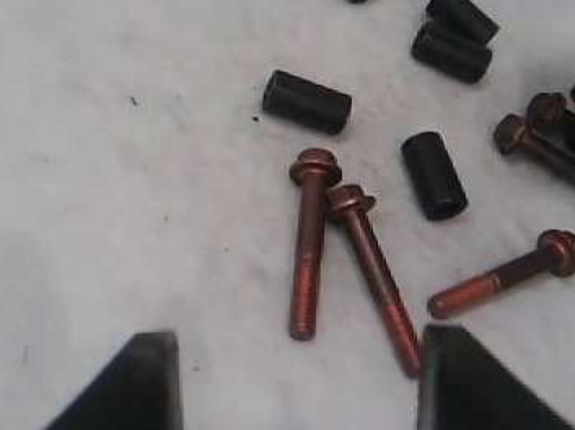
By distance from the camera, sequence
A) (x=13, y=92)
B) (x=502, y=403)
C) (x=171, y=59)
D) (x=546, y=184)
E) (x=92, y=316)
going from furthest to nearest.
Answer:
(x=546, y=184)
(x=171, y=59)
(x=13, y=92)
(x=92, y=316)
(x=502, y=403)

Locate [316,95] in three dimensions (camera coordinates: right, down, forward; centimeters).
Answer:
(1.2, -4.9, 32.4)

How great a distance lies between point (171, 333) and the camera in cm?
26.7

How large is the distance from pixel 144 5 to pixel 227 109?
0.200 feet

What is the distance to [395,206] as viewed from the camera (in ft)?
1.08

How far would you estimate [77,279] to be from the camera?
26.5cm

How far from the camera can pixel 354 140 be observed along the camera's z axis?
33.9 cm

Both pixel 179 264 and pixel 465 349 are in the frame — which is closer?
pixel 465 349

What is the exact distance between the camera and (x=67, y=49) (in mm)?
311

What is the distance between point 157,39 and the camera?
33.0 cm

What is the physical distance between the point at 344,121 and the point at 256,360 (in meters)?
0.11

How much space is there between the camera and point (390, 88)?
36.3 cm

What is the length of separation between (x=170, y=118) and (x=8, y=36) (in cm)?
6.9

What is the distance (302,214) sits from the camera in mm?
303

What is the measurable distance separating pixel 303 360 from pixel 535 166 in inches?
6.26

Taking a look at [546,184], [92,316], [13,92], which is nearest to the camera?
[92,316]

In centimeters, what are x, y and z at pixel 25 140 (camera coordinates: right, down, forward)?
(-9.4, -2.7, 28.4)

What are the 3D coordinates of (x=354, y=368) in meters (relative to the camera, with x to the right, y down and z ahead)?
(0.023, 0.054, 0.284)

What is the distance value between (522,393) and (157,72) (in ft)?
0.82

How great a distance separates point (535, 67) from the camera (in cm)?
40.8

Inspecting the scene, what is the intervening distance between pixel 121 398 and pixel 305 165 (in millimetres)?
217

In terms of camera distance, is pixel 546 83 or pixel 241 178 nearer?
pixel 241 178

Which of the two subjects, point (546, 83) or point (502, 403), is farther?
point (546, 83)
